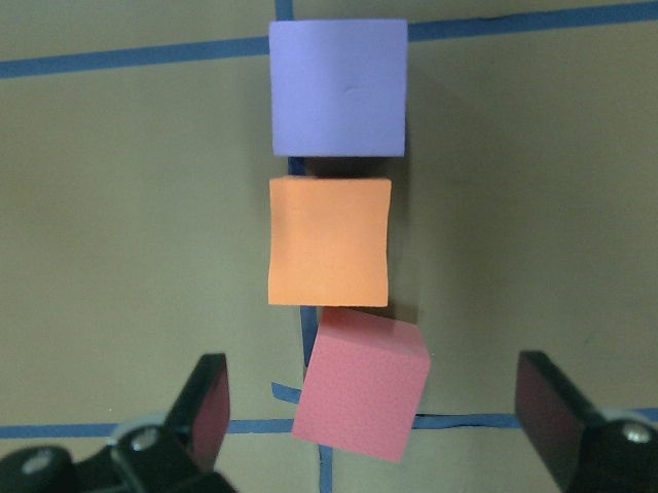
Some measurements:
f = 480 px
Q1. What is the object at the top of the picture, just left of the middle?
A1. A purple-blue block

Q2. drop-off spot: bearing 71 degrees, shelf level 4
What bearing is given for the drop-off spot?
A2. The bearing given for the drop-off spot is 71 degrees.

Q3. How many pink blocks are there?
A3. Just one

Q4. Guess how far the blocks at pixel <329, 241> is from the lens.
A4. Approx. 0.226 m

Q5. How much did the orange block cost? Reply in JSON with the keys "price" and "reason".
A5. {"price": null, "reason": "The photo can't show what the block cost."}

